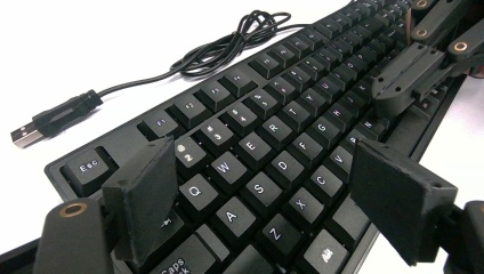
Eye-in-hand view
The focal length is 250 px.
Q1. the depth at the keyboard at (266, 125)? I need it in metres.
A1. approximately 0.140 m

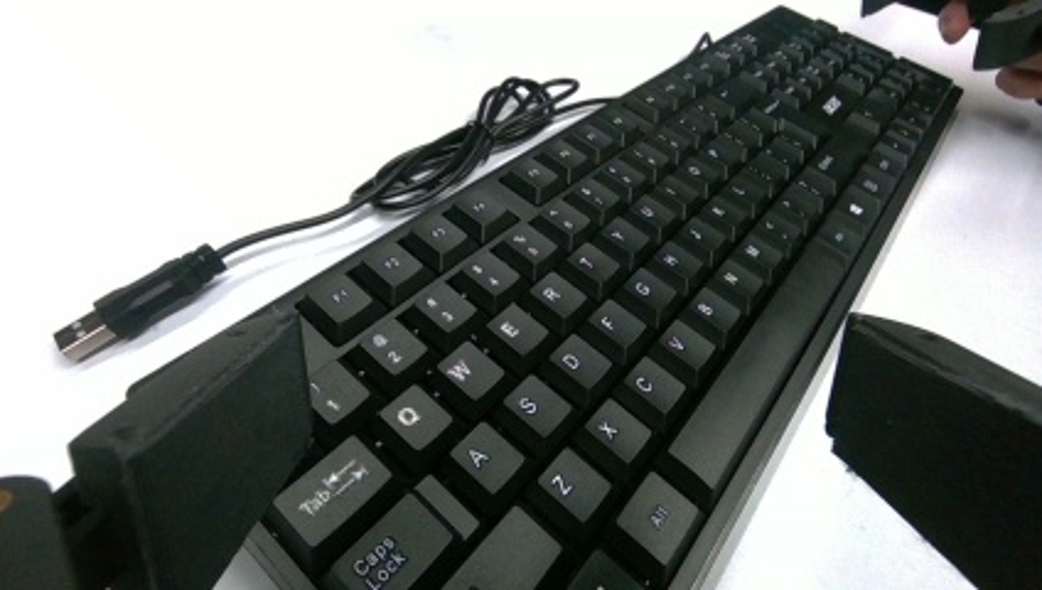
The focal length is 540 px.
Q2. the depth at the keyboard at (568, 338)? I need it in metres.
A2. approximately 0.153 m

